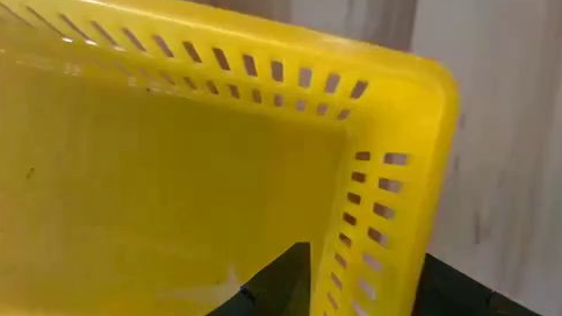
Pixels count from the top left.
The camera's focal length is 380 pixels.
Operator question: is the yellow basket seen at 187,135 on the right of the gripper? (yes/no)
no
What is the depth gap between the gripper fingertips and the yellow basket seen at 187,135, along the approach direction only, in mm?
~35 millimeters
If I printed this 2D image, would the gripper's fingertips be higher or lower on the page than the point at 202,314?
higher
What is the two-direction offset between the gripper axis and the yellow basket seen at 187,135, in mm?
59 millimeters left / 30 millimeters up
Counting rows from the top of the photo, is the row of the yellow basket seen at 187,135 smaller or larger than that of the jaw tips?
smaller
